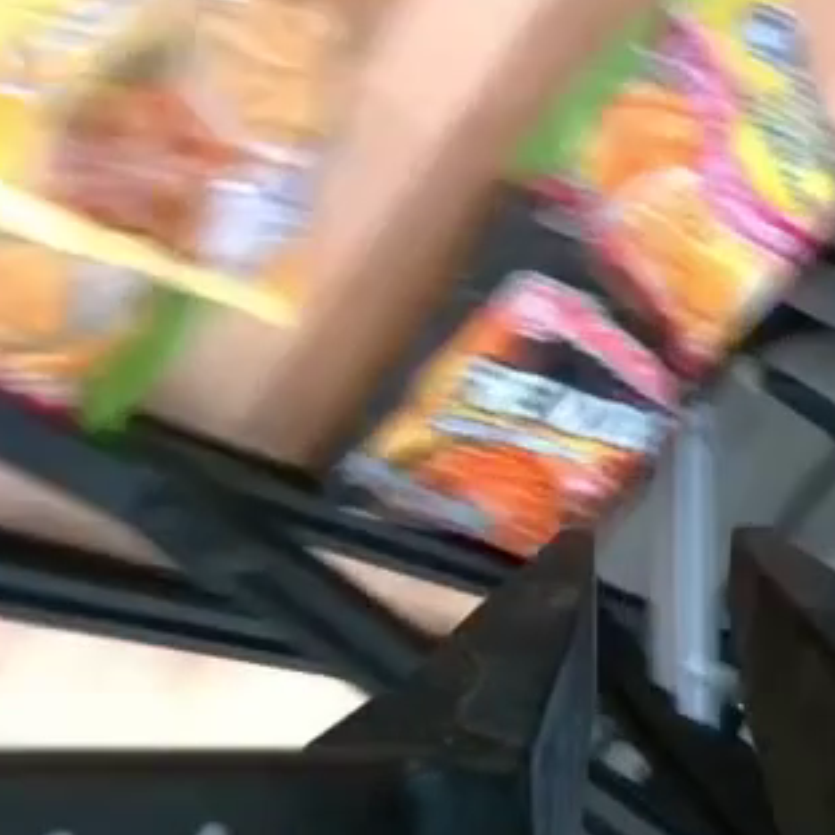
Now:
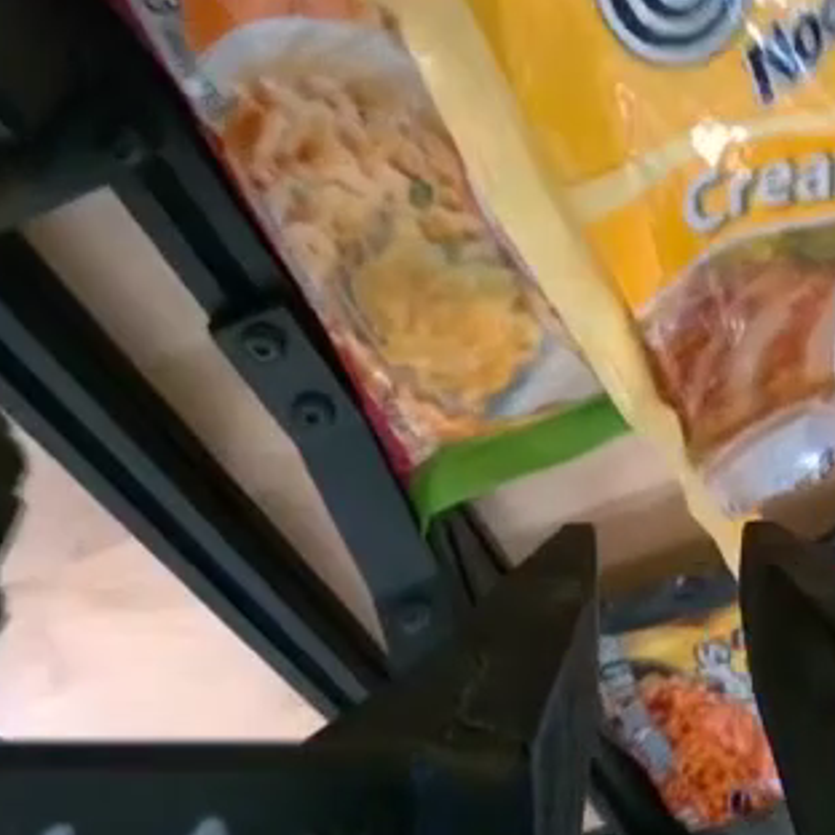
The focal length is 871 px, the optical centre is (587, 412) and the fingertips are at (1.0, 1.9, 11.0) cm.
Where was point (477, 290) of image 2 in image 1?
out of view
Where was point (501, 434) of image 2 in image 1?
[110, 345]
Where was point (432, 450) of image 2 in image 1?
[73, 387]
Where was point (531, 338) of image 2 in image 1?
[43, 260]
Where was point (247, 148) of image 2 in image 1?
out of view
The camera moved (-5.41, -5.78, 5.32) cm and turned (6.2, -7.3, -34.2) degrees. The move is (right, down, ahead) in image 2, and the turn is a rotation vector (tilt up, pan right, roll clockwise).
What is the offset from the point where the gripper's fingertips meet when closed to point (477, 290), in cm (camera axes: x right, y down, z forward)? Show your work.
In image 1: out of view, so can't triangulate
Depth by eye ≈ 16.2 cm
Right of the camera = (x - centre x) × depth / focal length = (477 - 587) × 16.2 / 871 = -2.0 cm
Down from the camera = (y - centre y) × depth / focal length = (290 - 412) × 16.2 / 871 = -2.3 cm
From the fingertips = (right, down, depth) - fingertips = (-2.0, -2.3, 16.2) - (1.0, 1.9, 11.0) = (-3.0, -4.2, 5.2) cm
Between the fingers? no
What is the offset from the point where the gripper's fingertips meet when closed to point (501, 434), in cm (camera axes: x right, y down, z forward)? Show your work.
In image 1: (110, 345)
Lens distortion: small
Corrected for the turn = (110, 345) rotated by (-6.2, 7.3, 34.2) degrees = (330, 227)
Shift in y = 227 - 434 = -207 px
Pixels from centre = 227 - 412 = -185 px
Depth = (focal length × move down - pixels from centre × move ahead) / shift = (871 × (-5.78) - (-185) × 5.32) / (-207) = (-5034.38 - (-984.2)) / (-207) = -4050.18 / (-207) = 19.6 cm
Right of the camera = (x - centre x) × depth / focal length = (501 - 587) × 19.6 / 871 = -1.9 cm
Down from the camera = (y - centre y) × depth / focal length = (434 - 412) × 19.6 / 871 = 0.5 cm
From the fingertips = (right, down, depth) - fingertips = (-1.9, 0.5, 19.6) - (1.0, 1.9, 11.0) = (-2.9, -1.4, 8.6) cm
Between the fingers? no
